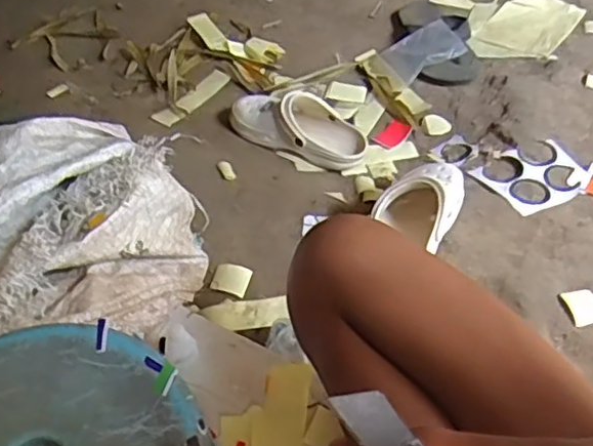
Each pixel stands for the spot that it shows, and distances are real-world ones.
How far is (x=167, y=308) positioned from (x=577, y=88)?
2.631ft

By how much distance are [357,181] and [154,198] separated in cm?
41.6

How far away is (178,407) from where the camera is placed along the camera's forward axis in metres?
0.431

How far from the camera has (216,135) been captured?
1.102 m

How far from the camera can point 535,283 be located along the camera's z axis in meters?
0.828

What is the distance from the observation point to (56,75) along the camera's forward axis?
1231 mm

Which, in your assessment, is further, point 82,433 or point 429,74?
point 429,74

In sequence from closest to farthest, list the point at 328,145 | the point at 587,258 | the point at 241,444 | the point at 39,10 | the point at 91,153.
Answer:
the point at 241,444
the point at 91,153
the point at 587,258
the point at 328,145
the point at 39,10

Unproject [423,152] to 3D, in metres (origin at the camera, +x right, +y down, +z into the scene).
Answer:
(0.209, -0.114, 1.090)

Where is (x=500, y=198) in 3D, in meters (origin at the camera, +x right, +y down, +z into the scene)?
(0.292, -0.033, 0.946)

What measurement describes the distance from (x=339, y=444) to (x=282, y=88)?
0.793 m

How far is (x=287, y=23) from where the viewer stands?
1.350 metres

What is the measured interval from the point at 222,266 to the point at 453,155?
43.8 centimetres

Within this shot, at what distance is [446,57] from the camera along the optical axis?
3.926 ft

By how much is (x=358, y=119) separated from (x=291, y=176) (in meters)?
0.206

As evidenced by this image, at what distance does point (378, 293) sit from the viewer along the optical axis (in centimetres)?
50.7

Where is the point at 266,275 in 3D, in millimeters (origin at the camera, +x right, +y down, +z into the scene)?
(-41, 72, 858)

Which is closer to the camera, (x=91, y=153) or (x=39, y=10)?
(x=91, y=153)

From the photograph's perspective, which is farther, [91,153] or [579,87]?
[579,87]

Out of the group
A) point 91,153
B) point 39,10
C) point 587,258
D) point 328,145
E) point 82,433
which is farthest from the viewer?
point 39,10

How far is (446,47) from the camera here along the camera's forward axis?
1.198 m

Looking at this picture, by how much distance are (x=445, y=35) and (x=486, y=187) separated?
37.0cm

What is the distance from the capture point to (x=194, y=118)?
112.6cm
